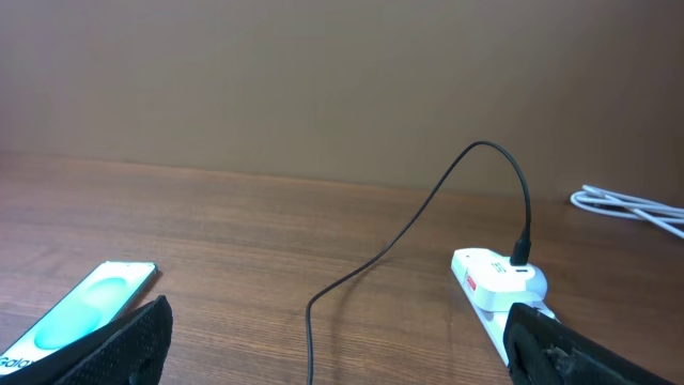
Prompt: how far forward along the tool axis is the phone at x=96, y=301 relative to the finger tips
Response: Approx. 18.8 centimetres

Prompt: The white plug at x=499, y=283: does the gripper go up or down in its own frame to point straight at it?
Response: Down

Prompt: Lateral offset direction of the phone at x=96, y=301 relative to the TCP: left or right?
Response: Left

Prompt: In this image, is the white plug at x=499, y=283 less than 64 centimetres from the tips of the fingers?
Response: Yes

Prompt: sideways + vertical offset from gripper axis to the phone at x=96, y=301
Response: 23.9 centimetres left; 16.7 centimetres down

